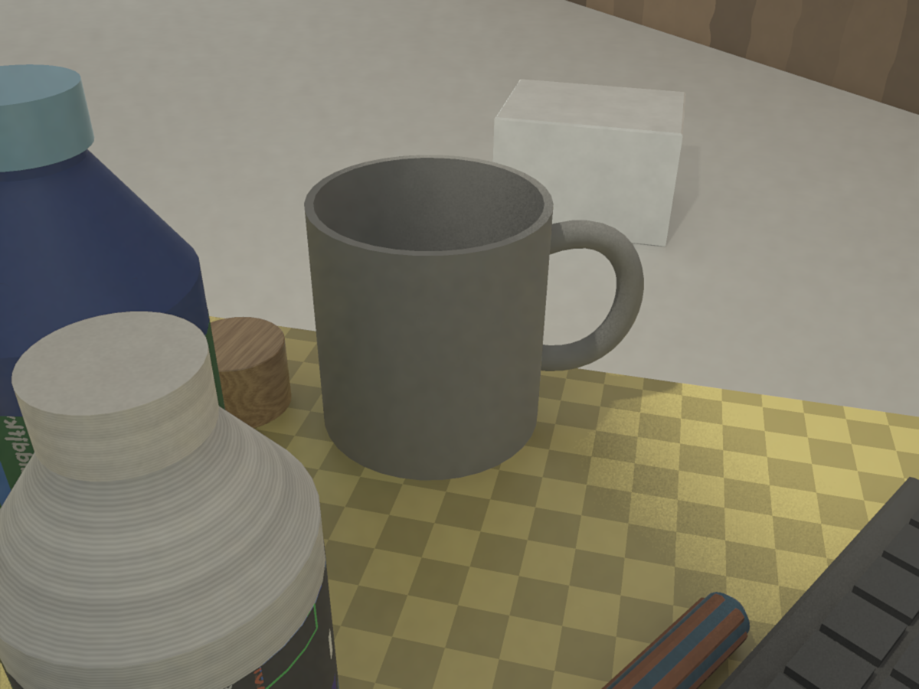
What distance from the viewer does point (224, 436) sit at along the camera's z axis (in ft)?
0.493

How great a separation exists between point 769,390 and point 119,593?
4.484ft

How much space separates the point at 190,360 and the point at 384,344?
0.133 meters

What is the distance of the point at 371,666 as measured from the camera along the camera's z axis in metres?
0.235

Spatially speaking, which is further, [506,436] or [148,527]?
[506,436]

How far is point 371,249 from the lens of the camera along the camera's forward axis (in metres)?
0.255

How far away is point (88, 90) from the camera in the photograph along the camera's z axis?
105.63 inches

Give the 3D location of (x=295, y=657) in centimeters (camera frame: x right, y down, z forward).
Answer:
(-3.0, 5.7, 15.8)

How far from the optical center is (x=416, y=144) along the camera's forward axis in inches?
91.16

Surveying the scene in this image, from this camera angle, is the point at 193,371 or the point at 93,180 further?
the point at 93,180

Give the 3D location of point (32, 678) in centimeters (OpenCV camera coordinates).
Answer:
(-7.0, 5.5, 14.1)

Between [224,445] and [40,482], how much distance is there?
0.096 feet

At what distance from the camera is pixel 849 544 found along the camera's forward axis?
0.848 feet

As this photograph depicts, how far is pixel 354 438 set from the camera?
300 mm

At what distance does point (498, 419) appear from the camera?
11.57 inches

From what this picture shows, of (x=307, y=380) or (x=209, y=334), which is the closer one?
(x=209, y=334)

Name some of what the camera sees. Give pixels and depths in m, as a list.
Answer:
- bottle [155, 526]: 0.137 m
- mug [446, 318]: 0.264 m

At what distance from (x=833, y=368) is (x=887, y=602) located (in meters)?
1.308
